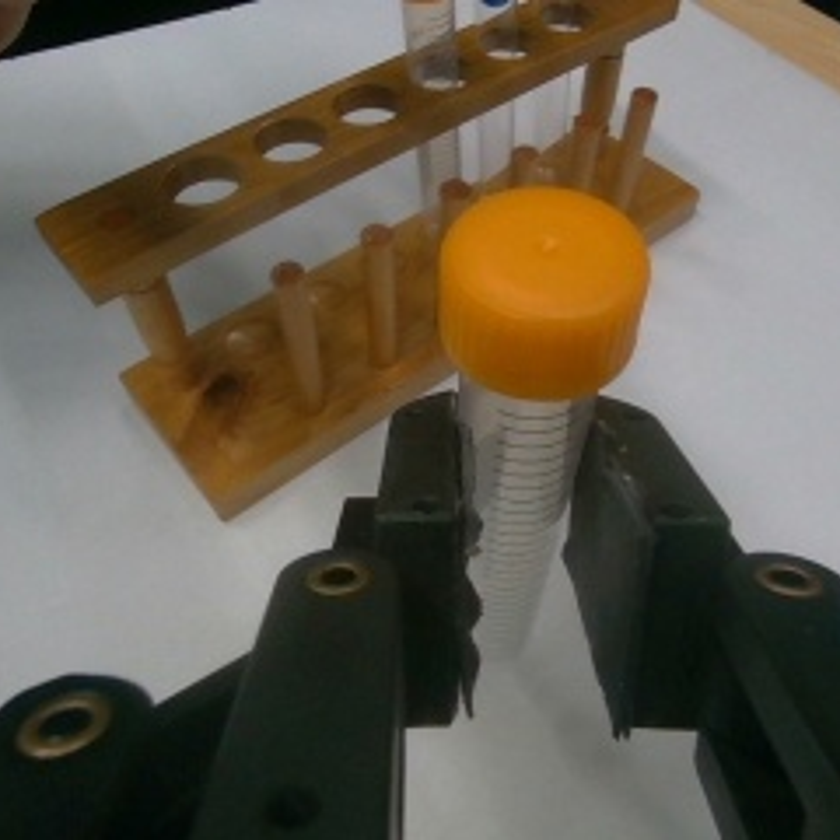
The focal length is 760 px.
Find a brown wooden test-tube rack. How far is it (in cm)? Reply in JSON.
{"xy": [260, 390], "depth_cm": 26.1}
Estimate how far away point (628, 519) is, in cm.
7.7
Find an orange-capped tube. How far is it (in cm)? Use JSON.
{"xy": [544, 260], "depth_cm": 6.6}
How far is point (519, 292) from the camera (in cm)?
6.5
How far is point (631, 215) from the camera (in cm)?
31.6
